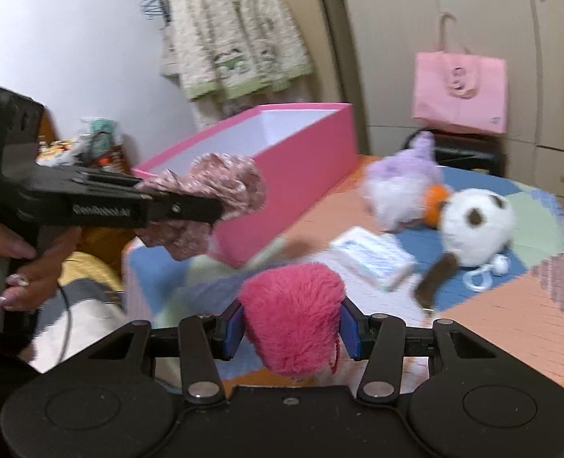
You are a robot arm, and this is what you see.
How far does the camera sit from the spot at (130, 347)?
Options: 7.1 centimetres | 3.9 centimetres
=> 7.1 centimetres
How far does the camera sit from the spot at (523, 330)?
Options: 35.2 centimetres | 17.2 centimetres
=> 17.2 centimetres
How far does the camera sit from the spot at (352, 270)?
Options: 28.2 centimetres | 14.5 centimetres | 54.8 centimetres
=> 28.2 centimetres
How far does the camera sit from the spot at (504, 222)?
Options: 21.1 centimetres | 7.5 centimetres | 4.5 centimetres | 12.6 centimetres
=> 21.1 centimetres
How far does the camera sit from the spot at (47, 143)?
Options: 99.2 centimetres | 46.1 centimetres
=> 99.2 centimetres
